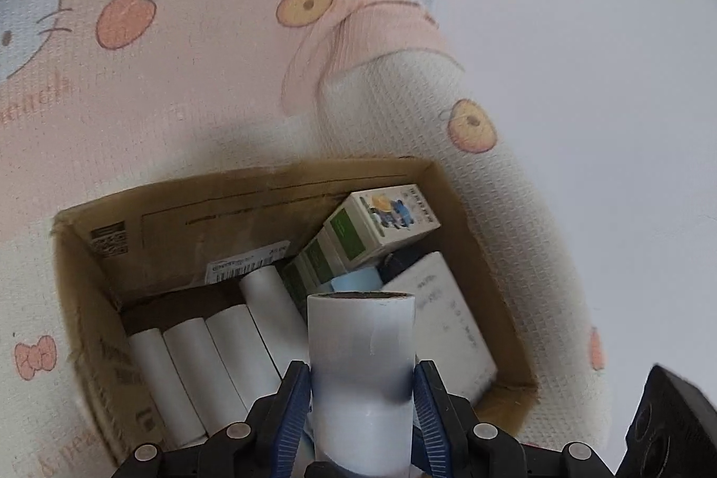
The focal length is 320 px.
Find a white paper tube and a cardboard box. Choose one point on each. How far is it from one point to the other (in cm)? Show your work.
White paper tube: pixel (216, 401), depth ≈ 23.9 cm
Cardboard box: pixel (374, 222), depth ≈ 23.5 cm
Gap across the image ≈ 19.5 cm
Depth gap = 23.9 - 23.5 = 0.4 cm
Distance = sqrt(gap across the image^2 + depth gap^2) = sqrt(19.5^2 + 0.4^2) = 19.5 cm
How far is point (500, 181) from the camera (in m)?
0.27
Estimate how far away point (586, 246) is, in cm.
30.9
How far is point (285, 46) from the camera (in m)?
0.32
